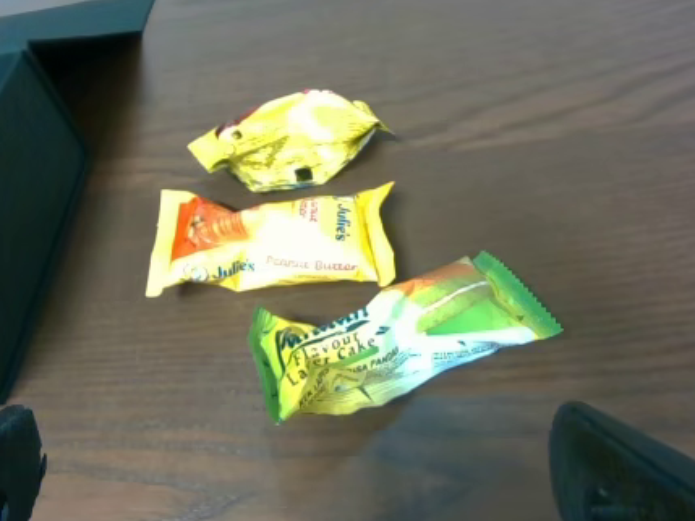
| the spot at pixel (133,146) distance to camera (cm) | 33.4 |
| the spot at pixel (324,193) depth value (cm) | 29.4 |
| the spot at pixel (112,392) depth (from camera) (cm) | 22.9 |
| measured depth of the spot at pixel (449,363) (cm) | 22.1 |
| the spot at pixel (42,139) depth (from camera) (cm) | 27.5 |
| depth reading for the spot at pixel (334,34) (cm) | 39.0 |
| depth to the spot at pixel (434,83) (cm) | 34.3 |
